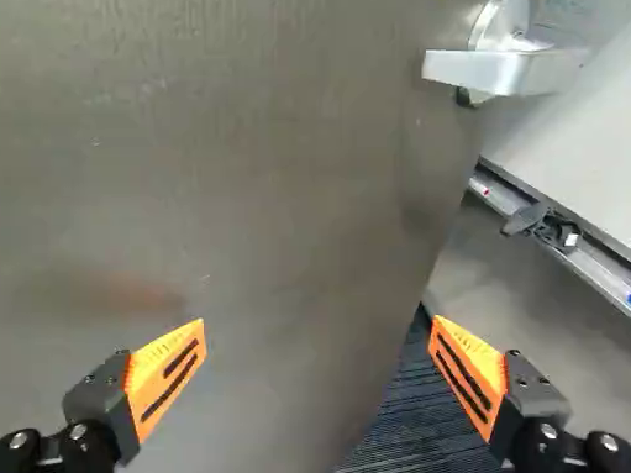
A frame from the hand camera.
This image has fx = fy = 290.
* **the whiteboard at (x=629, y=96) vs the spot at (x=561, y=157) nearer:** the whiteboard at (x=629, y=96)
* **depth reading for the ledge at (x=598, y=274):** 54.4 centimeters
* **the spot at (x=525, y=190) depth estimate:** 73.5 centimeters
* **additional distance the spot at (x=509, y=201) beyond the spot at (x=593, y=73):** 16.4 centimeters
